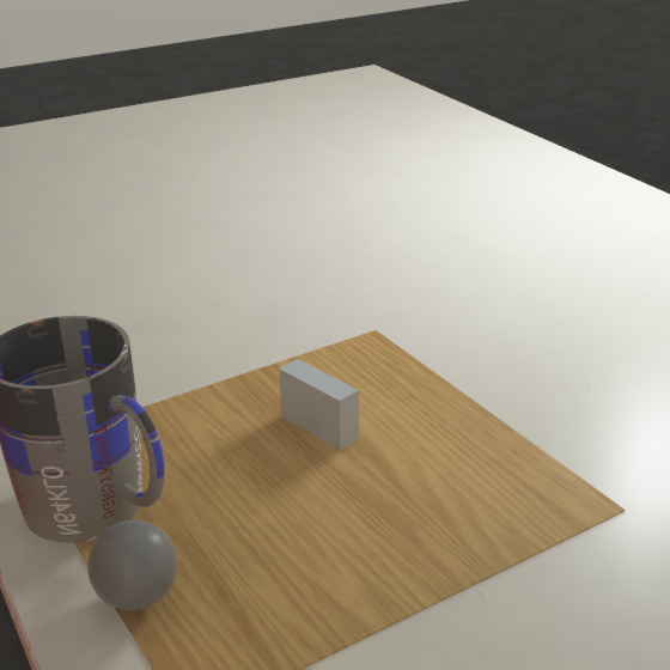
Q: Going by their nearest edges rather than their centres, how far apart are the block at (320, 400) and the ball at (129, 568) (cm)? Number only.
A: 18
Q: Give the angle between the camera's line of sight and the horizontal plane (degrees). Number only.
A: 29
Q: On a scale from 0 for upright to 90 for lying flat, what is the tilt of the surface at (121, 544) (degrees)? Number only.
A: 67
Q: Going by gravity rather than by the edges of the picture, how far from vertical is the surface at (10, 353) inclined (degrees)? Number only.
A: 0
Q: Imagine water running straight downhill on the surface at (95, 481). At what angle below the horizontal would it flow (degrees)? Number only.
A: 87
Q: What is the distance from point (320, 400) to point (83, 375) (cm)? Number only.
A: 18
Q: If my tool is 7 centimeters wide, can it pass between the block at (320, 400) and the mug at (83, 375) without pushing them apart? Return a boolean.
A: true
